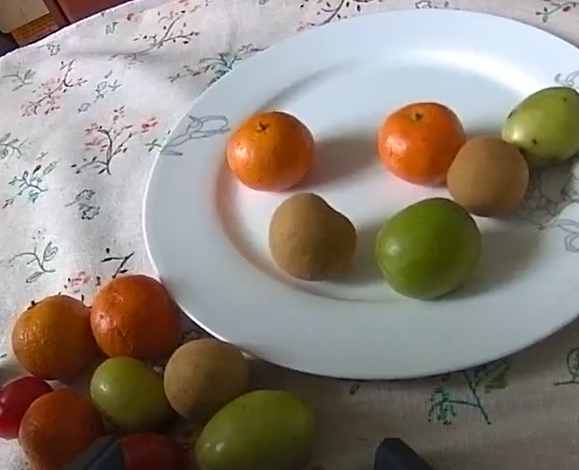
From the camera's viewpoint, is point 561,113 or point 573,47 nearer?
point 561,113

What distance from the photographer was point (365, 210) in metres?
0.22

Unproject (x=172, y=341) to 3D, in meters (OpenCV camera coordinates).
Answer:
(-0.040, 0.036, 0.200)

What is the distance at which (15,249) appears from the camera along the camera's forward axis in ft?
0.91

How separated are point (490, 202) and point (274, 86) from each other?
13.3 cm

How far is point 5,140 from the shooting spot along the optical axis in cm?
36.2

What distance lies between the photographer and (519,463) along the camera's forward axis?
14.7 cm

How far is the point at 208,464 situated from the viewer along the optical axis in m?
0.15

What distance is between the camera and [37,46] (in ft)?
1.41

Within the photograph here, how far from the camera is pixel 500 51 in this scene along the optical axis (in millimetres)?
257

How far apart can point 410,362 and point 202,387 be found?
0.06 m

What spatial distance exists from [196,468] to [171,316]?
0.05 metres

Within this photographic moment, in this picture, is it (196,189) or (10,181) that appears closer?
(196,189)

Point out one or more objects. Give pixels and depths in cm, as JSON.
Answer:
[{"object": "green fruit", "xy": [255, 442], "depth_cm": 15.3}, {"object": "white plate", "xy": [207, 250], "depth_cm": 22.1}]

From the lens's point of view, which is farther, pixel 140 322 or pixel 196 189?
pixel 196 189

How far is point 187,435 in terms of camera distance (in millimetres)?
179

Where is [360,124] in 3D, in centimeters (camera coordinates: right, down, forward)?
(3.1, -4.8, 25.5)

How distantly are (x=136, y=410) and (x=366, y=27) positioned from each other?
0.22m
